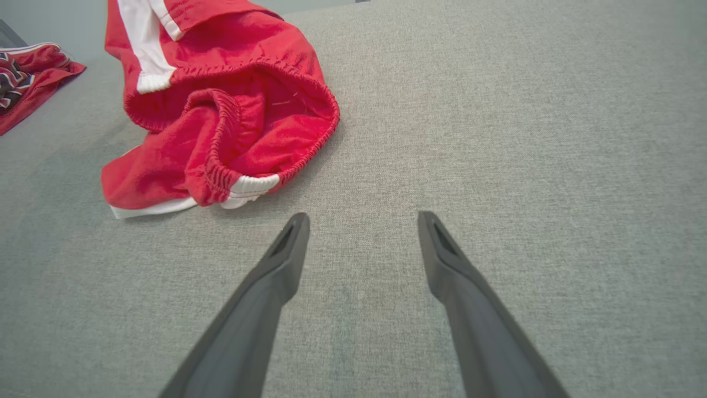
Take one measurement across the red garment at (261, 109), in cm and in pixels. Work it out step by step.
Actual size ≈ 15.3 cm
Edge pixels: (125, 109), (338, 109)
Size in pixels = 338 - 125 = 213 px
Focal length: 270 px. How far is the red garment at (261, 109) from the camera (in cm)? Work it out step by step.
Depth = focal length · actual size / size in pixels = 270 · 15.3 / 213 = 19.4 cm
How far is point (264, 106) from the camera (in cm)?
19.7
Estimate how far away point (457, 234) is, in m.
0.154
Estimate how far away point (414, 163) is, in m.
0.181
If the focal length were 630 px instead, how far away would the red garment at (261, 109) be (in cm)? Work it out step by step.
Depth = focal length · actual size / size in pixels = 630 · 15.3 / 213 = 45.3 cm
